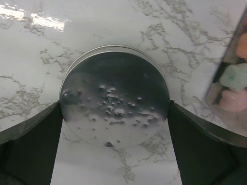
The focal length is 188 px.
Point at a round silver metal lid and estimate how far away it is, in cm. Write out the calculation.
Position in the image: (116, 92)
Endpoints: (60, 89), (169, 103)
Size in the image = sqrt((169 - 60)^2 + (103 - 89)^2) = 110 px
Physical size ≈ 7.9 cm
Distance from the camera = focal length * physical size / size in the image = 188 * 7.9 / 110 = 13.5 cm
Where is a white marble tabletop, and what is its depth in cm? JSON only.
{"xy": [18, 67], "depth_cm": 15.0}
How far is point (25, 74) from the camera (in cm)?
15.2
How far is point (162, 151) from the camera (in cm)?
18.8
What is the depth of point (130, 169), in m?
0.196
